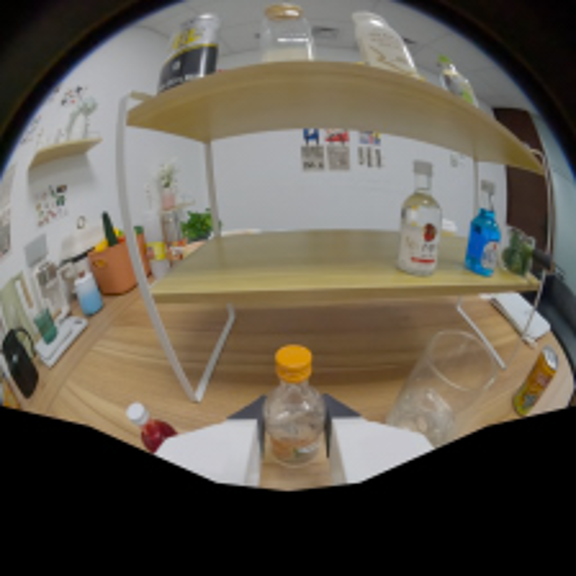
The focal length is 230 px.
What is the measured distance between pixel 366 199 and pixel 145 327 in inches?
75.32

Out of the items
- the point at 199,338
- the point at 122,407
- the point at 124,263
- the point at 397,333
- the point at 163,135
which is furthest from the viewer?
the point at 163,135

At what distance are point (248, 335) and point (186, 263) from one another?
0.585ft

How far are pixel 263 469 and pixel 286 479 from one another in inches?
1.02

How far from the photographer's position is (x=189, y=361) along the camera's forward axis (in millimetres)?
314

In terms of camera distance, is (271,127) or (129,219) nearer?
(129,219)

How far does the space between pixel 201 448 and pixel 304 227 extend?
6.494 feet

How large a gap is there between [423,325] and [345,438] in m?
0.357

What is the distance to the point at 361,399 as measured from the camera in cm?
23.9

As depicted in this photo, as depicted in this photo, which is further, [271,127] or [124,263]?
[124,263]

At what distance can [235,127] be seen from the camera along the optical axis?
0.737 feet

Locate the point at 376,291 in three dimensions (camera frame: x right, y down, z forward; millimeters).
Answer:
(66, 2, 159)

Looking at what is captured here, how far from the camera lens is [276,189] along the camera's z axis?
179.2 centimetres

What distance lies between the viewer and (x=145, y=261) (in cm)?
62.0

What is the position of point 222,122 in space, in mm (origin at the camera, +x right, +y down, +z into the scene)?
(-75, -190, 193)

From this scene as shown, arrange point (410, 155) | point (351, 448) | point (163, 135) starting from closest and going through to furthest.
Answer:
point (351, 448) < point (163, 135) < point (410, 155)

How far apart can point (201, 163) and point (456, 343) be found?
2165 mm

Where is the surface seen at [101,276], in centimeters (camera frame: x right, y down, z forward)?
(-56.9, -4.0, 50.4)

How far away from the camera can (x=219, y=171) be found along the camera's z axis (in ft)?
5.673

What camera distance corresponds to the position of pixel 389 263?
0.649ft

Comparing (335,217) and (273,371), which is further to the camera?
(335,217)

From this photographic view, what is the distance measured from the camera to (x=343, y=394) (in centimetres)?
25.0

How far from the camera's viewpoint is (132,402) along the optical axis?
0.228 metres
